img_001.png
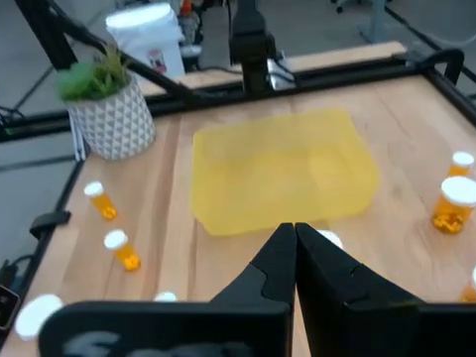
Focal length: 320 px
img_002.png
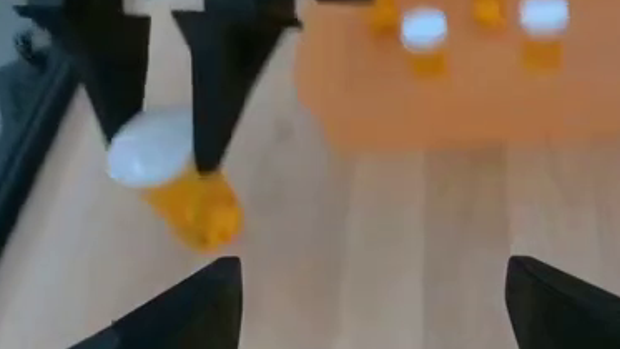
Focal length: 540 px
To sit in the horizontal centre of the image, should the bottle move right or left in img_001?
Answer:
Left
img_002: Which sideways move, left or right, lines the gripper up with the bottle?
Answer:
Left
